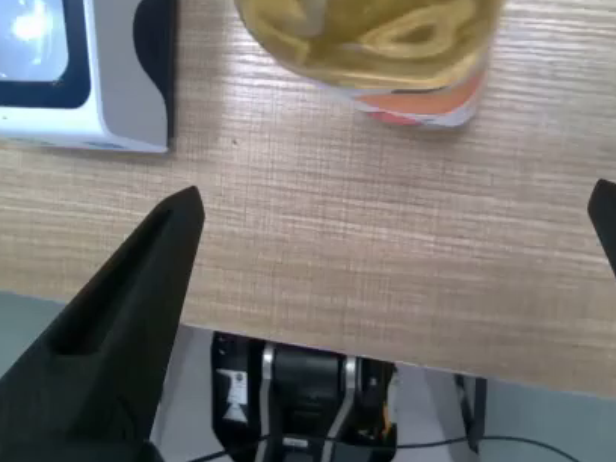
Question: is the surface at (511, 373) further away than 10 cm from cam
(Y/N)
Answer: Y

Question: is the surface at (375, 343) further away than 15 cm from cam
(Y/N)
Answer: Y

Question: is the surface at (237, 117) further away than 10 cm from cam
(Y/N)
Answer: Y

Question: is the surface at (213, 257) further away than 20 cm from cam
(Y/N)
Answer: Y

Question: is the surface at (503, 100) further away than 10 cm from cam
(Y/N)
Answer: Y

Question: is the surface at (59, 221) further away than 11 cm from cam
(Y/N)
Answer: Y

